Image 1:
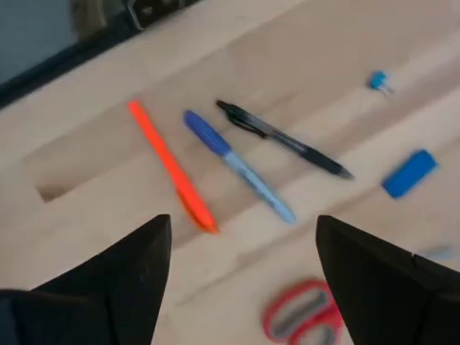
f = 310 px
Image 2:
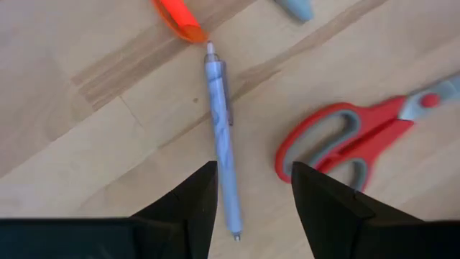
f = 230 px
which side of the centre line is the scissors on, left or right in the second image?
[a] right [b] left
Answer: a
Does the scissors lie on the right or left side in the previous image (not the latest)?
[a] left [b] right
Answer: b
